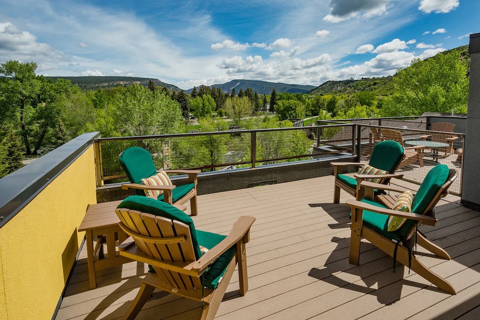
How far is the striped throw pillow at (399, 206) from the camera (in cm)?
227.7
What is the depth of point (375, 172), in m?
3.631
